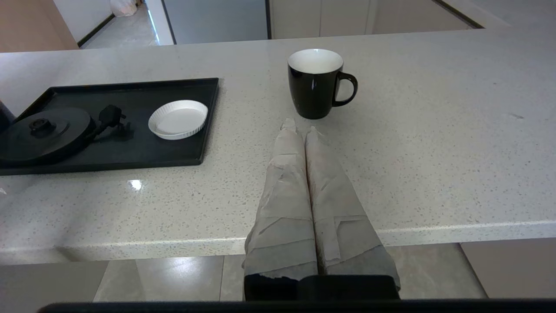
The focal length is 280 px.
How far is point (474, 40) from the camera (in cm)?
69.8
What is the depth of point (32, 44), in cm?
217.7
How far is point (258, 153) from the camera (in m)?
0.428
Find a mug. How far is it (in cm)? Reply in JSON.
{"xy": [316, 82], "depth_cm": 42.6}
